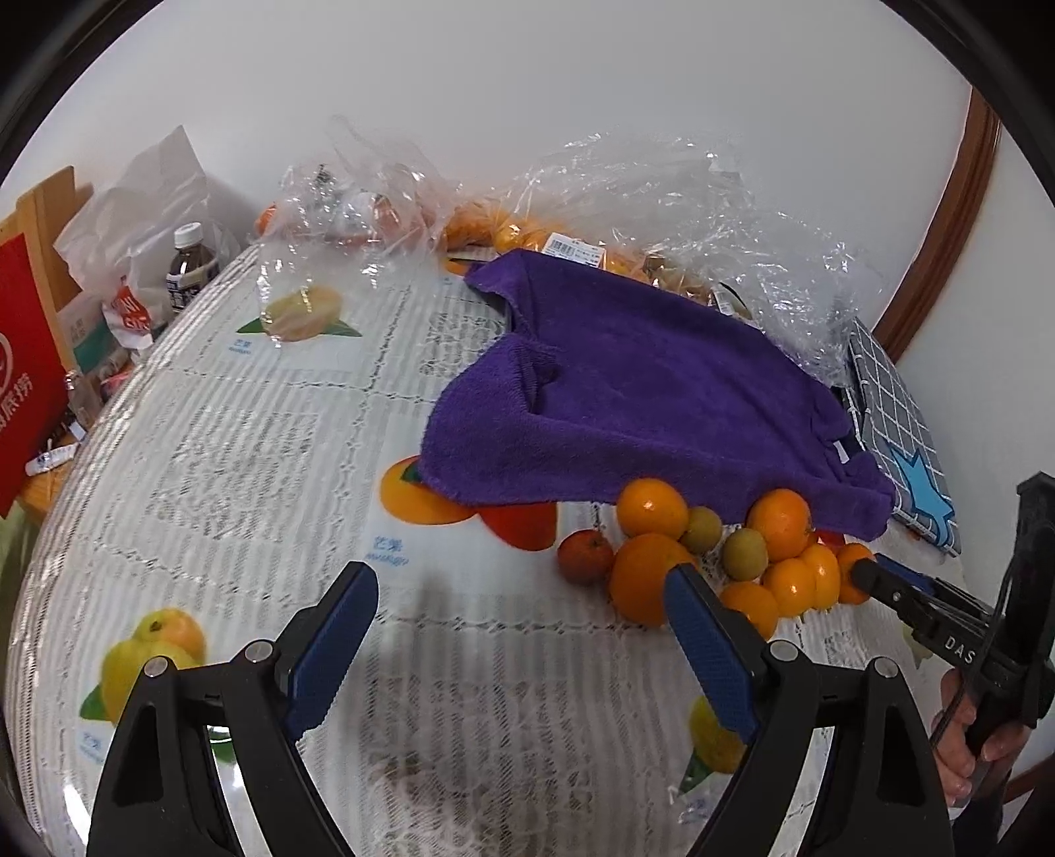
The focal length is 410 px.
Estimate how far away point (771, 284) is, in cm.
36.4
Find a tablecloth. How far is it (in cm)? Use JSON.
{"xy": [264, 461], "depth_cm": 16.6}
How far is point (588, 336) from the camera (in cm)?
30.0
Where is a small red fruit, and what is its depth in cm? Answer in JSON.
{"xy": [584, 557], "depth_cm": 16.4}
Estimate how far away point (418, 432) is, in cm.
20.1
